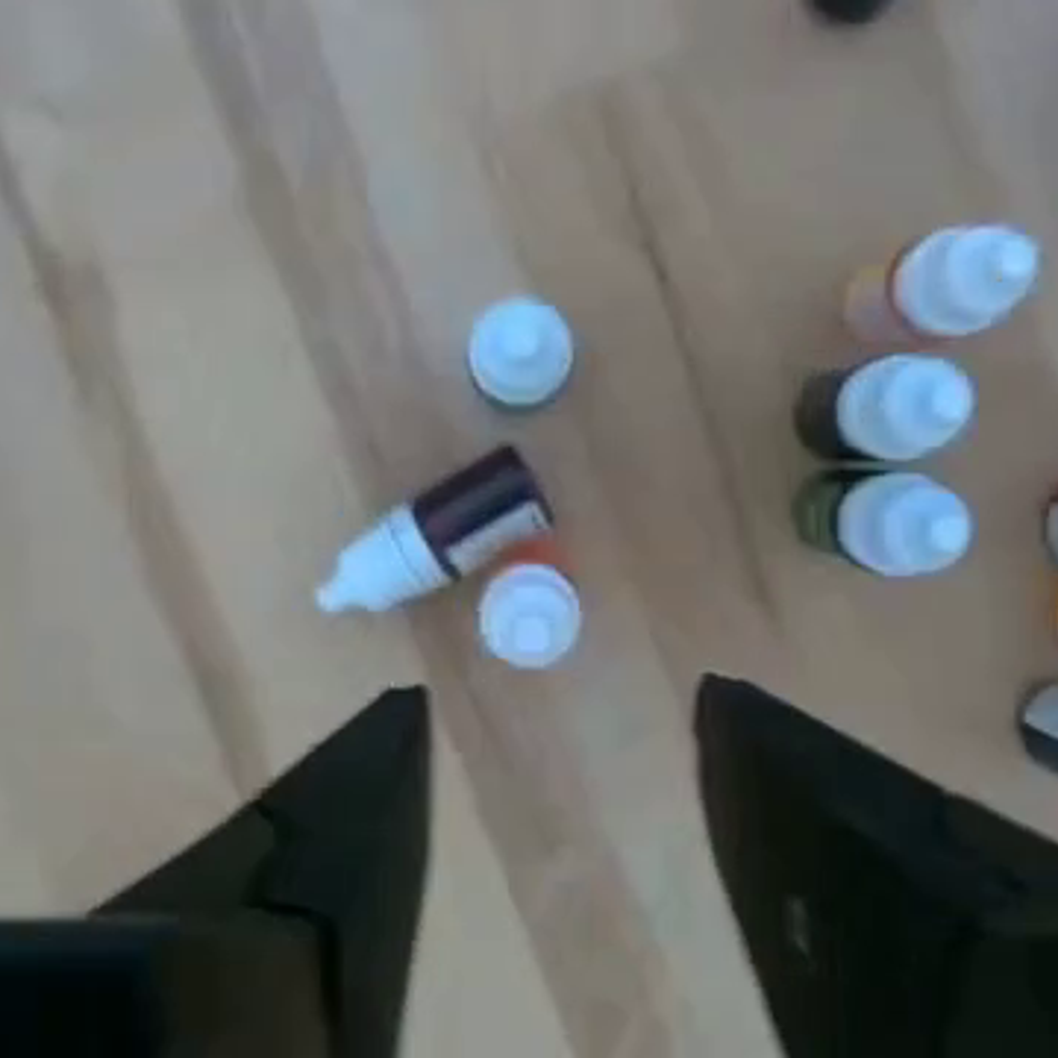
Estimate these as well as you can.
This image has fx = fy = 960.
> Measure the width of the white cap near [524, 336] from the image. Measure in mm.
17 mm.
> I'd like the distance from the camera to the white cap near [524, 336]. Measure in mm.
153 mm.
